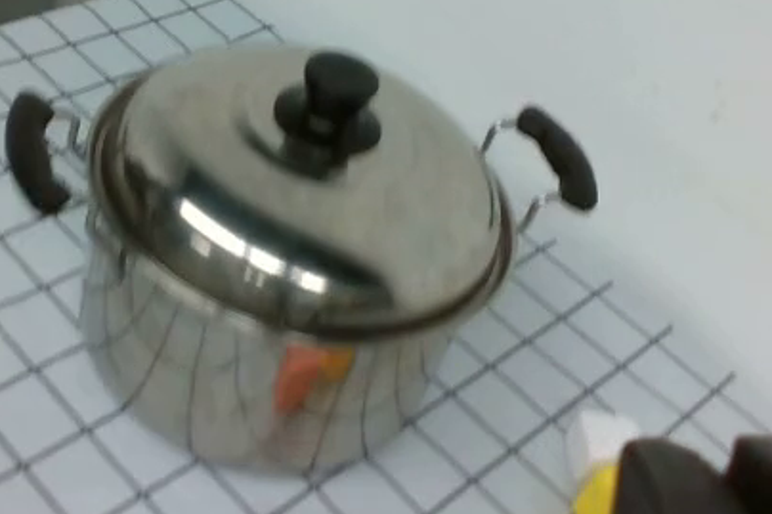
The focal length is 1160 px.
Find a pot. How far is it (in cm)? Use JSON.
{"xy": [300, 226], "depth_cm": 53.8}
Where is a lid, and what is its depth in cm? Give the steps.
Location: (291, 178)
Edge pixels: (126, 104), (485, 273)
Size in pixels = sqrt((485 - 126)^2 + (273 - 104)^2) = 397 px
Physical size ≈ 20.1 cm
Distance = focal length * physical size / size in pixels = 1160 * 20.1 / 397 = 58.7 cm
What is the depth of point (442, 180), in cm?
59.1
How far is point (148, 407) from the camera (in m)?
0.613
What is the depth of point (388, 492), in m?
0.646
